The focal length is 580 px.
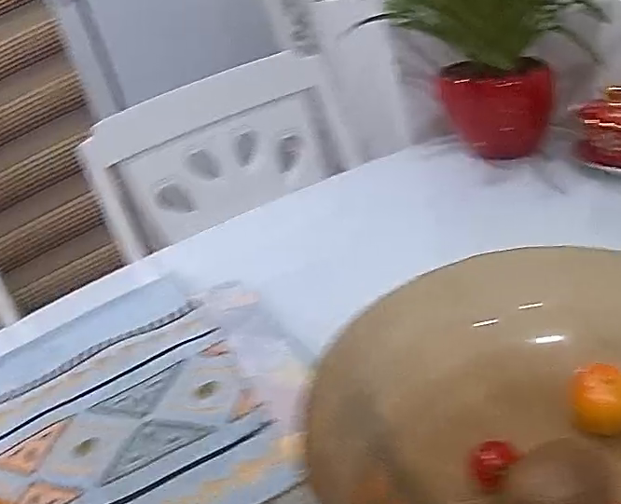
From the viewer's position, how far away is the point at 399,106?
0.80m

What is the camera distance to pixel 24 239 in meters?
1.78

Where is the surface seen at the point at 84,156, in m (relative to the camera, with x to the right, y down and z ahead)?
(-0.301, -0.140, 0.738)

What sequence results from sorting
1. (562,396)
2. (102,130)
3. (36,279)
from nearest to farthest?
(562,396)
(102,130)
(36,279)

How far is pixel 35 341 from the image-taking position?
58.2 cm

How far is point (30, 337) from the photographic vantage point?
0.60 meters

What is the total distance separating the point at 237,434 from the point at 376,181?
17.52 inches

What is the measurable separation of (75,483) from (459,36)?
61.9 centimetres

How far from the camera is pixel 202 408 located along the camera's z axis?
393 millimetres

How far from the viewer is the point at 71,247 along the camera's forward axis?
1.86 m

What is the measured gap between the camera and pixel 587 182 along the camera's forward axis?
2.001 ft

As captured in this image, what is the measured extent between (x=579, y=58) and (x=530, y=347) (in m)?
0.52

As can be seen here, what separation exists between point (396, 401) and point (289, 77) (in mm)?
603

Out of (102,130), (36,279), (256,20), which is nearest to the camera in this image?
(102,130)

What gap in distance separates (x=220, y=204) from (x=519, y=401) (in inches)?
22.17

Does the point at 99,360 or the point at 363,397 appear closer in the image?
the point at 363,397

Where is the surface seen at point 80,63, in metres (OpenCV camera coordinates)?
(-0.469, -0.420, 1.113)

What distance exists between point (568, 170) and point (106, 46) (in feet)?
3.04

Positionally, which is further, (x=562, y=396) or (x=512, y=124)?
(x=512, y=124)

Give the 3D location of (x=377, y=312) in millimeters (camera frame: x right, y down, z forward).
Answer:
(41, 36, 349)

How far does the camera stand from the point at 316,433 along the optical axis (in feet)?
0.91

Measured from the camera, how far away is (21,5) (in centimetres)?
155.4

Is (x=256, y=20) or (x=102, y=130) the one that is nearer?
(x=102, y=130)
